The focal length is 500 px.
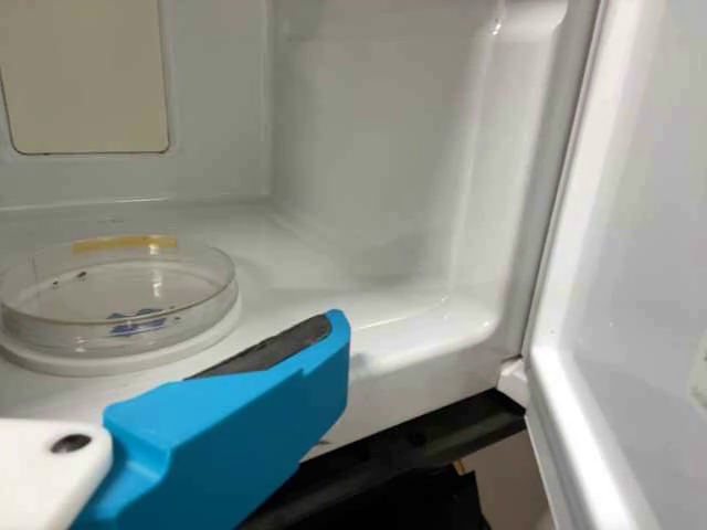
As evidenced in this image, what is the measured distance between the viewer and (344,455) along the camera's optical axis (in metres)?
0.22

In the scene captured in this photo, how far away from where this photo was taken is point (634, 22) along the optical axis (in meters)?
0.16

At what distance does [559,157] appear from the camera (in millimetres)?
208

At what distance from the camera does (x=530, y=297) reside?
235 mm

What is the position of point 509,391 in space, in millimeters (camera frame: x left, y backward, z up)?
(-77, -247, -63)

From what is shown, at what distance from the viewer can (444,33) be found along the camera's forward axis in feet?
0.78

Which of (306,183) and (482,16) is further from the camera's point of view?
(306,183)

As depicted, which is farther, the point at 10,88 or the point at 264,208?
the point at 264,208

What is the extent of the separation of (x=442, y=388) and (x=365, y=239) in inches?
4.67

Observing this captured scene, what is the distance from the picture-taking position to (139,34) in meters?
0.34

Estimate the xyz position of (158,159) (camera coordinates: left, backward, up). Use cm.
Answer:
(14.9, -38.2, 8.0)

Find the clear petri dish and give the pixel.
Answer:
[122,314]

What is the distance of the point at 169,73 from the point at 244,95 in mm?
55

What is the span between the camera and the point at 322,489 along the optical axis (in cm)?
20.6

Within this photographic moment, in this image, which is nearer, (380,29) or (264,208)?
(380,29)

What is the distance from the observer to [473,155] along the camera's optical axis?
232mm

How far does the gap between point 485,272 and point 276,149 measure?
0.23m

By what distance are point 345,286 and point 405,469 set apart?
10.9 centimetres
